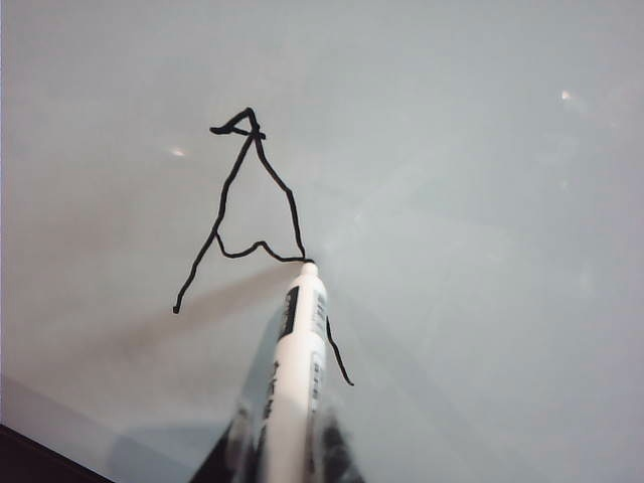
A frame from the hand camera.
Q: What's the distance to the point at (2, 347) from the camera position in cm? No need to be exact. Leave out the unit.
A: 26
